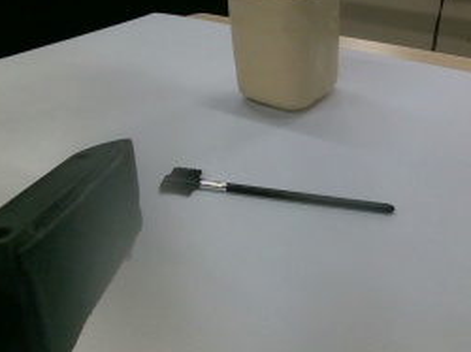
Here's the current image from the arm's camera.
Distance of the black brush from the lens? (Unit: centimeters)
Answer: I'd say 29.5 cm.
